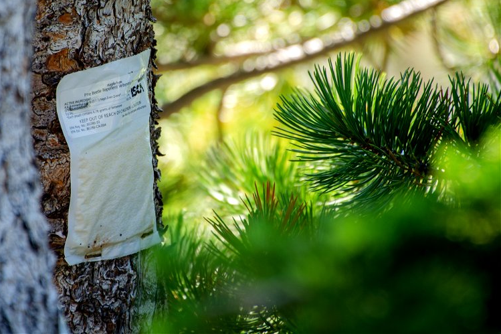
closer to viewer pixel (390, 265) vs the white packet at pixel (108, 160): Pixel (390, 265).
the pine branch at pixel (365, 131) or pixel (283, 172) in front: The pine branch at pixel (365, 131).
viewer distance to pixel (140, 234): 69 cm.
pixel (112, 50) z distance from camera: 66 cm.
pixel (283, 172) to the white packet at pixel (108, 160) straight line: 23 cm.
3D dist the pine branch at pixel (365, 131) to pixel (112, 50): 22 cm.
